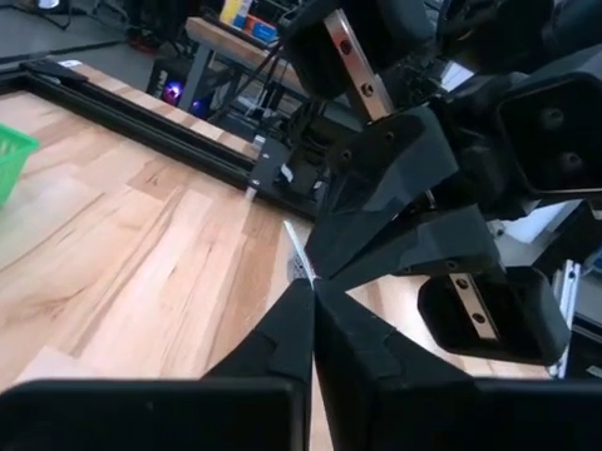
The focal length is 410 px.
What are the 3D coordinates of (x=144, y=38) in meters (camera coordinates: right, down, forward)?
(-1.512, -1.814, 3.839)

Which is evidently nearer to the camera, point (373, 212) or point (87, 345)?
point (373, 212)

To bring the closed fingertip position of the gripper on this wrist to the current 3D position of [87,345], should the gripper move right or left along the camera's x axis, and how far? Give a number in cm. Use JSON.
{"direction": "left", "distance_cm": 13.8}

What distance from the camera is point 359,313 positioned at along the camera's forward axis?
83 millimetres

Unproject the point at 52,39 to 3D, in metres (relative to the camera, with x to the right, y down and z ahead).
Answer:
(-1.954, -1.463, 3.058)

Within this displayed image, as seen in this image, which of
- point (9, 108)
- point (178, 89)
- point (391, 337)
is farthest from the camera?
point (178, 89)

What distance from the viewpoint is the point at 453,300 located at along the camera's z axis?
7.71 inches

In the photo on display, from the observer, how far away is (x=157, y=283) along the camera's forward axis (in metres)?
0.318

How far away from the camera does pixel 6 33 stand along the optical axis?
279.1 cm

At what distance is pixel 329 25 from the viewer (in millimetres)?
165

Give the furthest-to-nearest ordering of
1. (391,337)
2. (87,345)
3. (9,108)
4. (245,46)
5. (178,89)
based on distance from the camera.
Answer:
(178,89) > (245,46) > (9,108) > (87,345) > (391,337)

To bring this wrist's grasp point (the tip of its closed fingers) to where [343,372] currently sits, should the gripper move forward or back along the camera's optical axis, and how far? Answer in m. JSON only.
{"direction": "back", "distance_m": 0.035}

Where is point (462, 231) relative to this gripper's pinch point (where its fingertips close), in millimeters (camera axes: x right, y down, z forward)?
(61, -18, 56)

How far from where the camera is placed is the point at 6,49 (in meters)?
2.561

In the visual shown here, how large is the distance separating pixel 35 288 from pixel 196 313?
0.113 m

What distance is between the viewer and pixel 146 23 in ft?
12.469

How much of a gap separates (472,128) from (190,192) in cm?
35.4

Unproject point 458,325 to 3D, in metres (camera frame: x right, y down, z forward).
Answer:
(0.074, 0.047, 0.195)

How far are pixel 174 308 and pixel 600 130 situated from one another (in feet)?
0.897

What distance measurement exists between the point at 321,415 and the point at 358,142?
21.0 cm

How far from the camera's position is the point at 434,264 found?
0.172m

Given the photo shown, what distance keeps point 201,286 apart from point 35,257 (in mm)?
126

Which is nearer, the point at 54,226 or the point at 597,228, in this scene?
the point at 54,226

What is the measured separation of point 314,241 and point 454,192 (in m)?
0.066

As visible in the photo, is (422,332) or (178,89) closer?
(422,332)

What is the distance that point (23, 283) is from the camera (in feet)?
0.849

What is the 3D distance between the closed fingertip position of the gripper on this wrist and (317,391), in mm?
222
